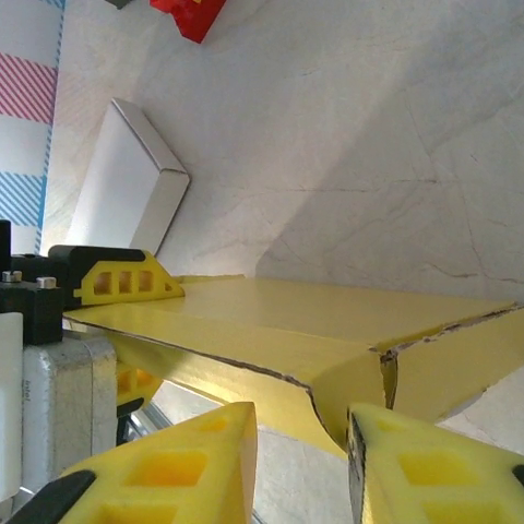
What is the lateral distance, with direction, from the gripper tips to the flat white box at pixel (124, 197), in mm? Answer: Left by 168 millimetres.
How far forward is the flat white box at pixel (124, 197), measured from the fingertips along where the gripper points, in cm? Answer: 33.3 centimetres.
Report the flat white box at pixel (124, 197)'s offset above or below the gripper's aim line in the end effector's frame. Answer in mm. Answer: Down by 53 millimetres.
